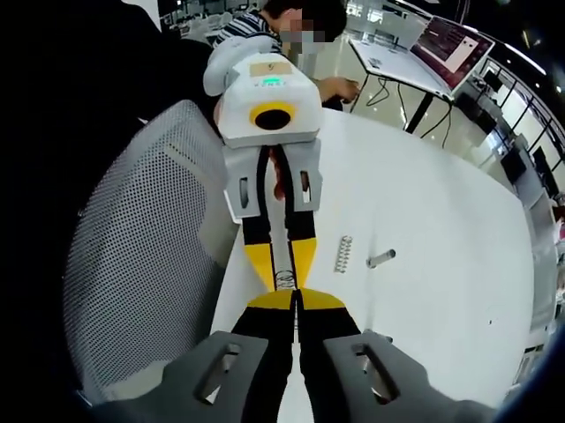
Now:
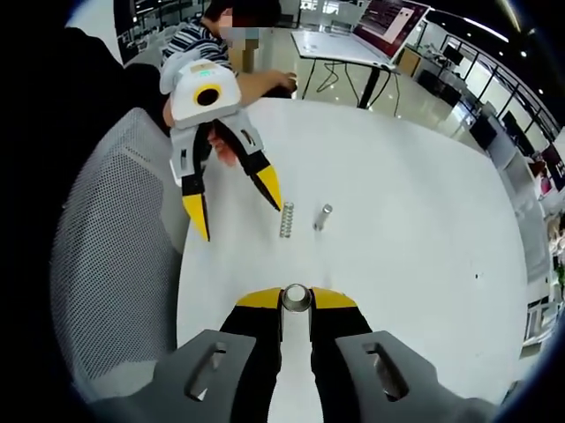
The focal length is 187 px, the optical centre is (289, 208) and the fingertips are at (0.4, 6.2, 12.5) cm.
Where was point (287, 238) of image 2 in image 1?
[342, 273]
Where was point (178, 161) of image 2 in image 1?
[237, 195]
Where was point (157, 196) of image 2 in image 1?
[201, 205]
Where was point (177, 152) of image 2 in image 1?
[233, 180]
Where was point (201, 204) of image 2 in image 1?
[270, 255]
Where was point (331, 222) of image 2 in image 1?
[386, 263]
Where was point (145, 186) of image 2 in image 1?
[189, 193]
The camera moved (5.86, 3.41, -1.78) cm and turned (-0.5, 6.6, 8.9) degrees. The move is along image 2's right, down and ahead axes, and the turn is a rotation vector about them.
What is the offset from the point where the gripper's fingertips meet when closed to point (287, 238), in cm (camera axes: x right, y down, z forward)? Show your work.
In image 1: (342, 273)
Lens distortion: too large to triangulate
Estimated depth ≈ 26.3 cm
Right of the camera = (x − centre x) × depth ÷ focal length = (287 − 289) × 26.3 ÷ 187 = -0.3 cm
Down from the camera = (y − centre y) × depth ÷ focal length = (238 − 208) × 26.3 ÷ 187 = 4.2 cm
From the fingertips = (right, down, depth) − fingertips = (-0.3, 4.2, 26.3) − (0.4, 6.2, 12.5) = (-0.7, -2.0, 13.8) cm
Is that point where the fingertips would close? no
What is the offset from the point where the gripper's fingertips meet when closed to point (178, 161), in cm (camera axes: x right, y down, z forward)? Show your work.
In image 1: (237, 195)
Lens distortion: too large to triangulate
Estimated depth ≈ 16.6 cm
Right of the camera ≈ -11.5 cm
Down from the camera ≈ -4.8 cm
From the fingertips = (right, down, depth) − fingertips = (-11.5, -4.8, 16.6) − (0.4, 6.2, 12.5) = (-11.9, -11.0, 4.1) cm
Is that point where the fingertips would close? no
